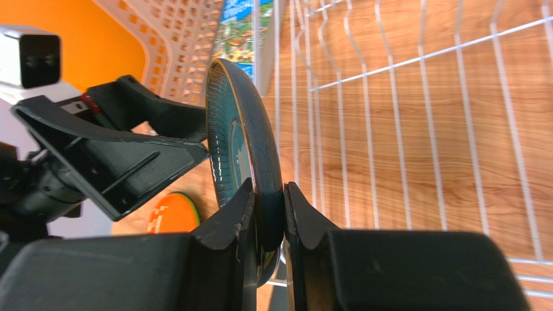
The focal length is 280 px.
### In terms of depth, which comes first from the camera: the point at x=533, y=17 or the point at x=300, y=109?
The point at x=533, y=17.

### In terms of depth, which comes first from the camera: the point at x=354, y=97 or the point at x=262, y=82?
The point at x=354, y=97.

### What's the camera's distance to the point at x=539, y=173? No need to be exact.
232 mm.

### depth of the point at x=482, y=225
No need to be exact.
250 mm.

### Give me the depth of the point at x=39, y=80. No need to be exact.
223 mm.

